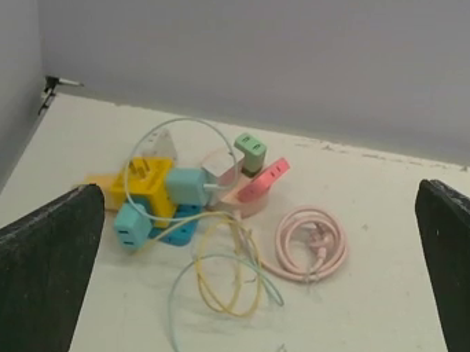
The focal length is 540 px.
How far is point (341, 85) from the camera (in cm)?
83.0
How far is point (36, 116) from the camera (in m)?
0.823
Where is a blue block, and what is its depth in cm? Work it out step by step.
Position in the image: (186, 182)
Edges: (166, 187), (204, 187)
Span in pixels = 204 - 166 = 38 px
Actual span ≈ 4.4 cm
Distance from the camera = focal length · actual span / span in pixels = 540 · 4.4 / 38 = 62.5 cm
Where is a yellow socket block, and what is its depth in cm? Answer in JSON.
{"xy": [149, 172], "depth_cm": 63.0}
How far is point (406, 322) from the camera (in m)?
0.633
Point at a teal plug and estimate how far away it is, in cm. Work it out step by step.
Position in the image: (133, 226)
Edges: (115, 216), (146, 239)
Span in pixels = √((146 - 115)² + (239 - 216)²) = 39 px
Actual span ≈ 4.3 cm
Distance from the camera = focal length · actual span / span in pixels = 540 · 4.3 / 39 = 59.5 cm
